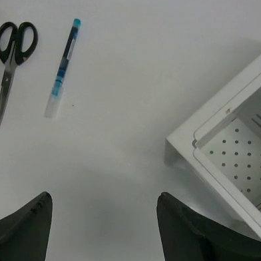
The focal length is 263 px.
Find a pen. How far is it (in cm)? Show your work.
Pixel: (63, 69)
Edges: (49, 117), (78, 18)
Apparent size = sqrt((78 - 49)^2 + (117 - 18)^2) = 103 px
True size: about 14.1 cm
Distance from the camera = focal length * true size / apparent size = 263 * 14.1 / 103 = 36.0 cm
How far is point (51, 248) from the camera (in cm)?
31.4
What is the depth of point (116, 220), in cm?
30.4
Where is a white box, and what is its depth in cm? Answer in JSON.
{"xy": [204, 129], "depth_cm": 17.5}
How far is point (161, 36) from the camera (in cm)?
33.0
